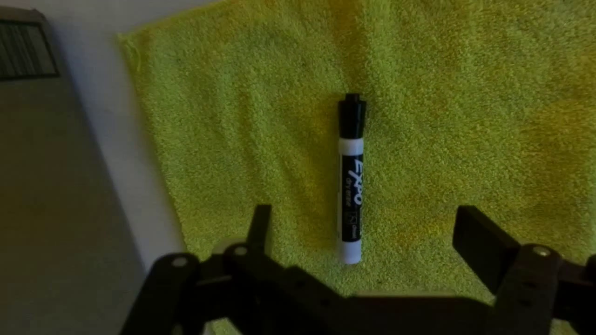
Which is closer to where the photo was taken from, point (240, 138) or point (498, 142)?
Point (498, 142)
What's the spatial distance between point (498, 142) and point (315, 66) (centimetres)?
~12.7 centimeters
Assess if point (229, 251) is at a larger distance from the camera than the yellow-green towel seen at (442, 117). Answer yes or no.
No
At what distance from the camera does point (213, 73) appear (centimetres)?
~23.9 centimeters
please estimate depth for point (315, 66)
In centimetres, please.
~22.5 centimeters
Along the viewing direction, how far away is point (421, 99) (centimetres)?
~21.9 centimeters
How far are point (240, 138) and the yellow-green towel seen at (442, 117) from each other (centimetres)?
~14.0 centimeters
